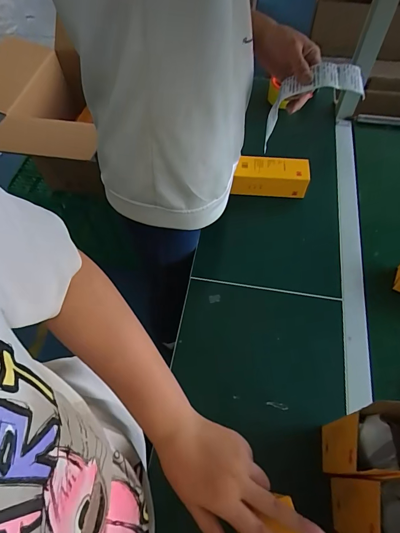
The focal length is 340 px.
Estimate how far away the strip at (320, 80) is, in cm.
55.9
